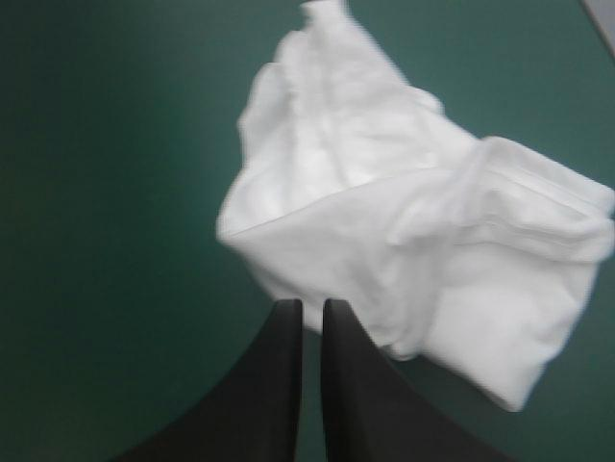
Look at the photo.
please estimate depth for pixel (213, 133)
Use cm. 35 cm
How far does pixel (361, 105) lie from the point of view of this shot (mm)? 293 mm
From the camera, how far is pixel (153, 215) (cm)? 35 cm
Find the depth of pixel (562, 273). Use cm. 27 cm
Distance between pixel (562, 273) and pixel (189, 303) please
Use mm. 230 mm
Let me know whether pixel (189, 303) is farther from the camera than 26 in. No
